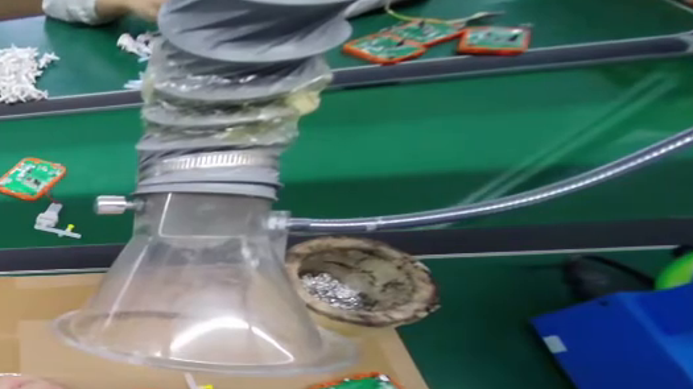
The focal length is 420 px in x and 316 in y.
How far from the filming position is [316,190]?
1206 mm

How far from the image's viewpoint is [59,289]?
36.2 cm

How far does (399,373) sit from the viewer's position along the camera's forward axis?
0.43 meters

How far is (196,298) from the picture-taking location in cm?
26.1

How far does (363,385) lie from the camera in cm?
40.2

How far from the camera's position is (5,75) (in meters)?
0.58
